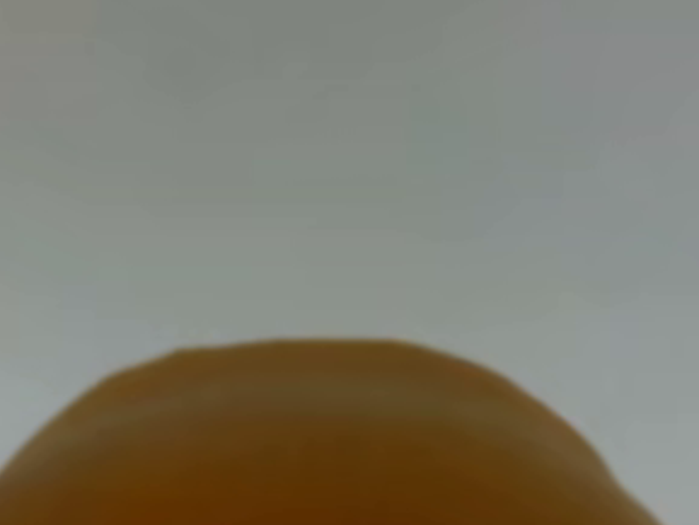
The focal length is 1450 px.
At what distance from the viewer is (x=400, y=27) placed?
0.785ft

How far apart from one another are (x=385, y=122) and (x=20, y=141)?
60 mm

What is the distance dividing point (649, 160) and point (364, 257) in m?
0.050

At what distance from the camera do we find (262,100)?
23.9 cm

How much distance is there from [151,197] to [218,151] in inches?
0.54

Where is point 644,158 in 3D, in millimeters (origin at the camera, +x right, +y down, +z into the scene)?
(49, -17, 247)

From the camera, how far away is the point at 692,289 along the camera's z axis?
0.827ft

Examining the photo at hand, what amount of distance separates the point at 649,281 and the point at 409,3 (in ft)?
0.204

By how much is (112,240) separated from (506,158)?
67 mm

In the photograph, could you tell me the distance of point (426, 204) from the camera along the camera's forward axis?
0.804 feet

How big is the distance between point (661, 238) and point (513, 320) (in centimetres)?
2.8

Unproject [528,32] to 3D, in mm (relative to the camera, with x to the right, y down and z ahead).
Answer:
(29, -38, 241)

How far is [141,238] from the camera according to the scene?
241 mm

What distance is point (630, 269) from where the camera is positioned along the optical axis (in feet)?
0.821

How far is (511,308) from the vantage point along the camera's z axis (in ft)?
0.819

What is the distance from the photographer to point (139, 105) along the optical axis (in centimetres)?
23.7

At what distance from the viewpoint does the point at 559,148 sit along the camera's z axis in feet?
0.805

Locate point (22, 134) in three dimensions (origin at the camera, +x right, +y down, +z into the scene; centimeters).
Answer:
(-5.4, -2.1, 23.6)
